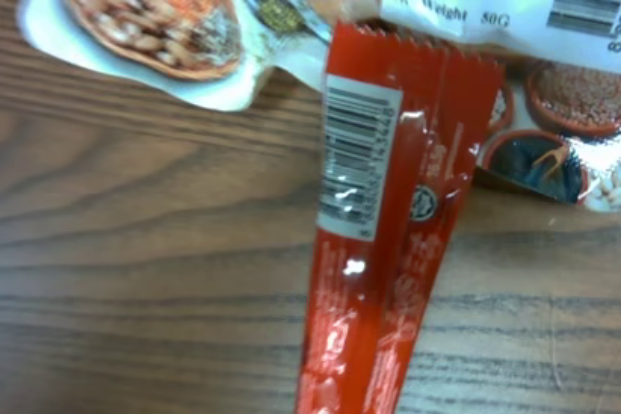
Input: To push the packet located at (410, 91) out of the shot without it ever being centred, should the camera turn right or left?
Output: left
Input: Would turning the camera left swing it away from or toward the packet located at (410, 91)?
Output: away from
